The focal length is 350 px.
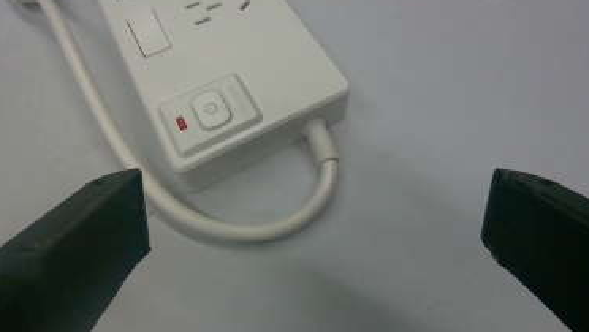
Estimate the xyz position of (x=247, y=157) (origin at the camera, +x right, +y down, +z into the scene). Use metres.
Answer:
(-0.021, -0.004, 0.154)

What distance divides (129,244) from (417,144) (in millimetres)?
137

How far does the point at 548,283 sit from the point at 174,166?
0.396 feet

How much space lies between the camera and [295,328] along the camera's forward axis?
0.14 meters

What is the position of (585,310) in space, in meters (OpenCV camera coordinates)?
(0.055, 0.028, 0.068)

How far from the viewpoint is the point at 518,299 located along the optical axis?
0.469ft

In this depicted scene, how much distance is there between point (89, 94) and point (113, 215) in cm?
10.0

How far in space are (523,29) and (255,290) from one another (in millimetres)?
206

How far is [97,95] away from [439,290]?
6.61 inches

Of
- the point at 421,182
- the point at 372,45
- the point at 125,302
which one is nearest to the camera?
the point at 125,302

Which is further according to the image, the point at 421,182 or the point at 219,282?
the point at 421,182

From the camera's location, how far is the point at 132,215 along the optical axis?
79 millimetres

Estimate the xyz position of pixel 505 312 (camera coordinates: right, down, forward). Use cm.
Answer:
(8.4, 5.8, 14.1)

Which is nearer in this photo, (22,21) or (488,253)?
(488,253)

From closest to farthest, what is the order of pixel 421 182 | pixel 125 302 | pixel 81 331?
1. pixel 81 331
2. pixel 125 302
3. pixel 421 182

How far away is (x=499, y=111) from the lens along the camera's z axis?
0.18 m

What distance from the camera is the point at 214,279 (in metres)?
0.14

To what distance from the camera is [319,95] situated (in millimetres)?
151

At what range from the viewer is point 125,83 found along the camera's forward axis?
0.18 metres

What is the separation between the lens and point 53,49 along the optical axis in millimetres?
188

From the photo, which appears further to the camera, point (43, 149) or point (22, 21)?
point (22, 21)

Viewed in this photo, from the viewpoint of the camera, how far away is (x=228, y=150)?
0.14 metres

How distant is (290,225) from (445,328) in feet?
0.24
